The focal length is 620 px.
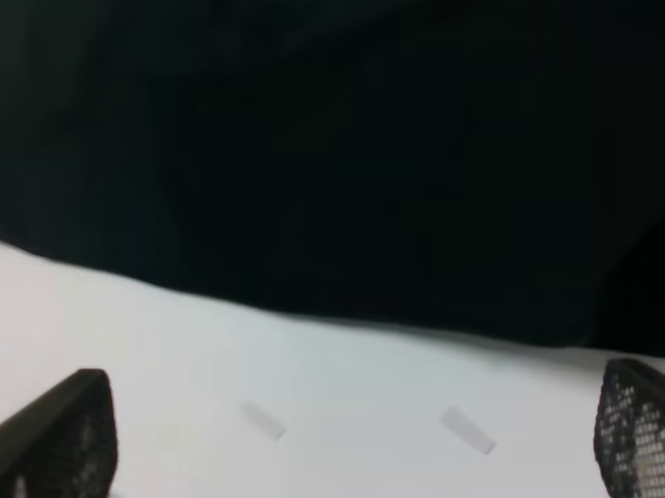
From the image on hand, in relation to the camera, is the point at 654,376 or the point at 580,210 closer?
the point at 654,376

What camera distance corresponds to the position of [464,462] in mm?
305

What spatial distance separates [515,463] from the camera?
0.975 ft

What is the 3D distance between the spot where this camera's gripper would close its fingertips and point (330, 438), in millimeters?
219

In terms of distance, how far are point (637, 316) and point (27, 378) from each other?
1.172 ft

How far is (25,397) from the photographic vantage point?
408mm

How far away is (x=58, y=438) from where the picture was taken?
3.83 inches

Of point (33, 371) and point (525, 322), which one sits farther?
point (33, 371)

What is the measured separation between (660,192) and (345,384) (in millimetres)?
175

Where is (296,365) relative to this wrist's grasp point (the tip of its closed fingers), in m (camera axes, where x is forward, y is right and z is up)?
(0.221, -0.023, -0.031)

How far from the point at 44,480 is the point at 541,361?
0.820 ft

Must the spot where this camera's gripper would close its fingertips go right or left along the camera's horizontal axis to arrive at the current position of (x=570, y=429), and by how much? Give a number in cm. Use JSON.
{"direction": "right", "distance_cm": 10.6}

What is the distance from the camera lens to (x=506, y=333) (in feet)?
0.996

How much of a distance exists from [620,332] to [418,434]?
10.7cm

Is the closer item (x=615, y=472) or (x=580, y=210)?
(x=615, y=472)

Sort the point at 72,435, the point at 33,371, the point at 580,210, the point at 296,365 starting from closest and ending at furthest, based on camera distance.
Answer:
the point at 72,435 → the point at 580,210 → the point at 296,365 → the point at 33,371

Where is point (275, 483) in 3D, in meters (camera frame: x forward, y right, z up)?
(0.338, -0.029, -0.124)

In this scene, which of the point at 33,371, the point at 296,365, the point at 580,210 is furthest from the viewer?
the point at 33,371

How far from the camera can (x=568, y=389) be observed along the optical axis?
29.3 cm

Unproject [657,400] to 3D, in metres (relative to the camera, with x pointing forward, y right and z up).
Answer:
(0.100, 0.052, -0.023)

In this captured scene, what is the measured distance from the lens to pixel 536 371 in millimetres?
299

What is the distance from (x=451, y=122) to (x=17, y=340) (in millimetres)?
308

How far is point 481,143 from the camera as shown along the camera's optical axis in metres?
0.304

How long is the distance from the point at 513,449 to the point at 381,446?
0.211ft

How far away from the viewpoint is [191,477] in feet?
1.171

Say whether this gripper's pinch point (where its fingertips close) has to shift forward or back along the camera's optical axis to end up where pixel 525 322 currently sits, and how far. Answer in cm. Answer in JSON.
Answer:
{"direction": "forward", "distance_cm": 18.2}

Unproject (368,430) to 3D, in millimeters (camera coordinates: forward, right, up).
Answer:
(323, 20, -91)
